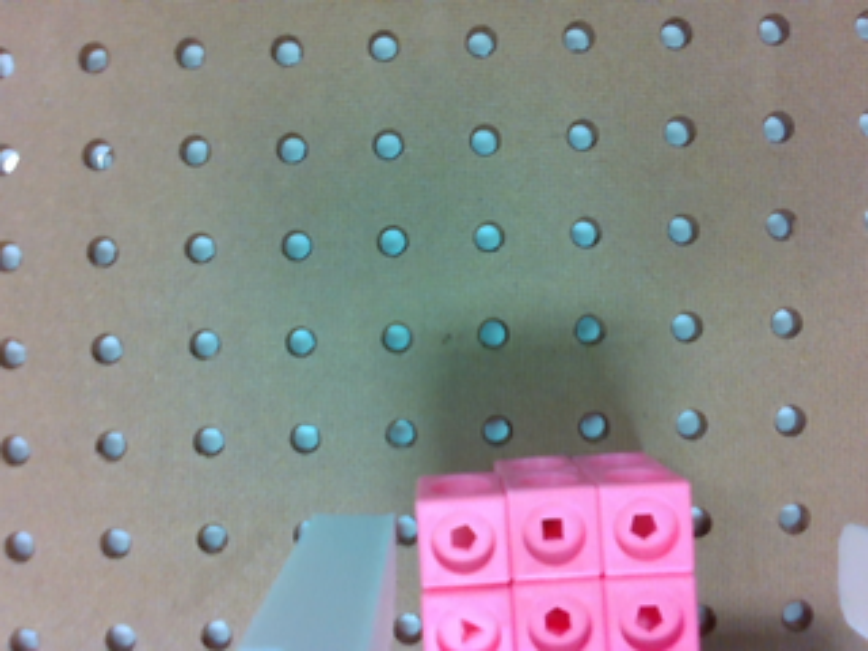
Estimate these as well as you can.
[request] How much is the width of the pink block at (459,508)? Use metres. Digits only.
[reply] 0.018
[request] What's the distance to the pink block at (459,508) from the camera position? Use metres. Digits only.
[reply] 0.174
